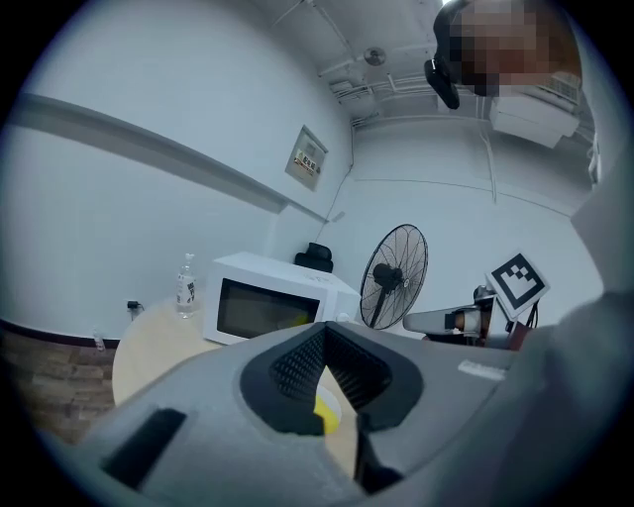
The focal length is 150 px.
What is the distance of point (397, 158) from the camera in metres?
1.531

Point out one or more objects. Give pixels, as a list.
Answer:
- white plate (334, 401)

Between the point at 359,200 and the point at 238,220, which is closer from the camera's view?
the point at 238,220

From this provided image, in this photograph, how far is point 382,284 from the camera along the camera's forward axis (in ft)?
3.472

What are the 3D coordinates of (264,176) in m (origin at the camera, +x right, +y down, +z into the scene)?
(-0.443, -0.591, 1.073)

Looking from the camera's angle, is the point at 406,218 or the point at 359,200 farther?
the point at 359,200

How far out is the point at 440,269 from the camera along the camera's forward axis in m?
1.116

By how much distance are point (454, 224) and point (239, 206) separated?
1913mm

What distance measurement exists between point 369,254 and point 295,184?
3.409 feet

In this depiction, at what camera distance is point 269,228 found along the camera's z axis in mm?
1402

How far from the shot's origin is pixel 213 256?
3.400 feet

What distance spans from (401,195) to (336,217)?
2.661ft

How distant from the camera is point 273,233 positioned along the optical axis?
4.649 feet

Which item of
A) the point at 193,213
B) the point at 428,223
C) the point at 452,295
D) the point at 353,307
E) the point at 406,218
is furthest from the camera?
the point at 406,218

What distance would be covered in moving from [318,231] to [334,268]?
1.626 feet

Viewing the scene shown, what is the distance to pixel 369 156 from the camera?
176.4 centimetres

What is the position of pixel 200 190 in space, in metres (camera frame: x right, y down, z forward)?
(-0.846, -0.430, 0.852)

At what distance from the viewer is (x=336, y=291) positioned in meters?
0.415
